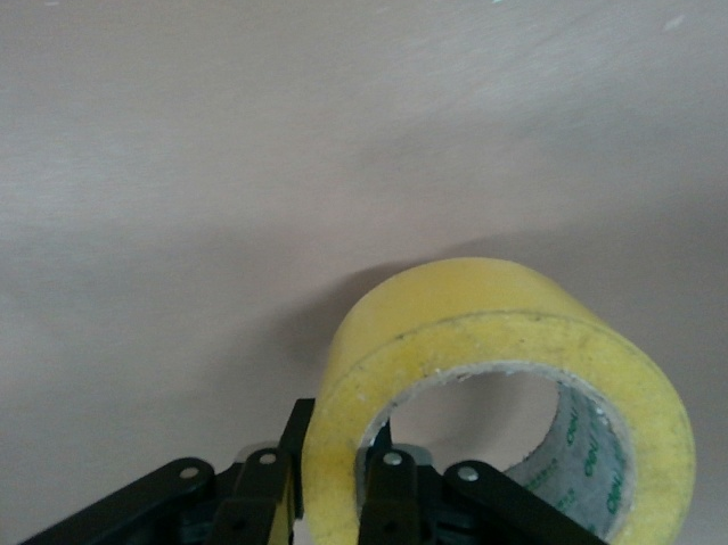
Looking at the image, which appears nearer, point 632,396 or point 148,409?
point 632,396

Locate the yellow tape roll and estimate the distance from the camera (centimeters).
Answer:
[490, 306], 11.2 centimeters

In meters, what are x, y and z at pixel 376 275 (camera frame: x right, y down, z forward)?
(0.005, 0.001, 0.190)

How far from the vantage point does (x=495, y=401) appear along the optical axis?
0.684 feet

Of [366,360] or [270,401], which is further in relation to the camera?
[270,401]

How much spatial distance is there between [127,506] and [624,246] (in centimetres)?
20.5

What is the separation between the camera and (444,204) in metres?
0.185

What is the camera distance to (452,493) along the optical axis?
0.106 metres

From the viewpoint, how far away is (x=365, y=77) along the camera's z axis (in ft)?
0.564

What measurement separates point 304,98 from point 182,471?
0.442ft

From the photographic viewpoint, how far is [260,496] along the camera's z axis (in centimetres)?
9.8

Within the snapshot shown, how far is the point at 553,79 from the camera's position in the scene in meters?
0.177

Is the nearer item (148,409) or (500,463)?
(148,409)

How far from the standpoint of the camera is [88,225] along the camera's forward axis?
17.6 cm

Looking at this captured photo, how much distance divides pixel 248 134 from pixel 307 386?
11.0 centimetres

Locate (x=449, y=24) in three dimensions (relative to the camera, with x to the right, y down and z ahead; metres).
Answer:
(0.033, -0.096, 0.170)

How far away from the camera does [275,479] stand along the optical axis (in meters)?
0.108

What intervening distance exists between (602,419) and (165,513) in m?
0.119
